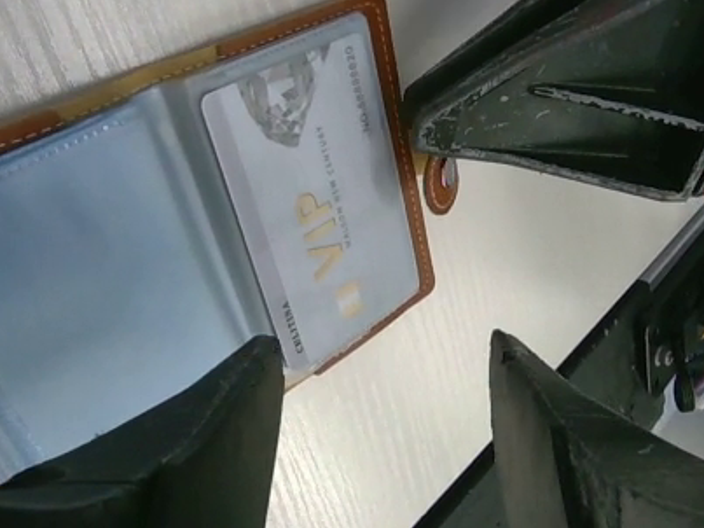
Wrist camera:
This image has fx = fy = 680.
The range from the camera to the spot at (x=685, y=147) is 19 cm.
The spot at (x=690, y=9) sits 17 cm from the camera.
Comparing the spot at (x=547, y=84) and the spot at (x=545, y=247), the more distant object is the spot at (x=545, y=247).
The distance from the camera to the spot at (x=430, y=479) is 28 cm.
